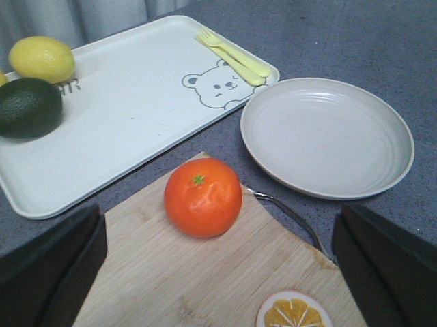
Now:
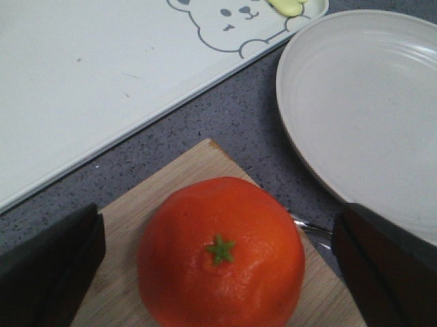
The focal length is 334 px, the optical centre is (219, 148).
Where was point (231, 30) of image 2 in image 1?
[219, 96]
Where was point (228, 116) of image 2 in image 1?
[216, 142]
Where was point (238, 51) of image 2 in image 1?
[223, 107]
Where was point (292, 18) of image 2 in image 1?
[258, 86]
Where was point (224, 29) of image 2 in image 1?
[215, 96]
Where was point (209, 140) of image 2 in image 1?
[202, 152]
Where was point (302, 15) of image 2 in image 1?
[265, 84]
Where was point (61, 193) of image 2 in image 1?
[124, 184]
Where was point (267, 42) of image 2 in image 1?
[241, 101]
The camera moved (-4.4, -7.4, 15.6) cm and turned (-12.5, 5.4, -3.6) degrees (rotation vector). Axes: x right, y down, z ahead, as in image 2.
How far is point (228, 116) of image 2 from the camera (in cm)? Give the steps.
Match in image 1: (216, 142)
Lens distortion: small
With the camera's turn undone = (216, 142) rotated by (12.5, -5.4, 3.6) degrees = (187, 66)
Parallax in y = 66 - 116 = -50 px
Pixels from centre = 66 - 148 = -82 px
Depth = (focal length * move down - pixels from centre * move ahead) / parallax = (334 * (-7.4) - (-82) * 15.6) / (-50) = (-2471.6 - (-1279.2)) / (-50) = -1192.4 / (-50) = 23.8 cm
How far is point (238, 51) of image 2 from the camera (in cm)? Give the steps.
Match in image 1: (223, 107)
Lens distortion: small
With the camera's turn undone = (223, 107) rotated by (12.5, -5.4, 3.6) degrees = (196, 29)
Parallax in x = 196 - 238 = -42 px
Pixels from centre = 196 - 219 = -23 px
Depth = (focal length * move right - pixels from centre * move ahead) / parallax = (334 * (-4.4) - (-23) * 15.6) / (-42) = (-1469.6 - (-358.8)) / (-42) = -1110.8 / (-42) = 26.4 cm
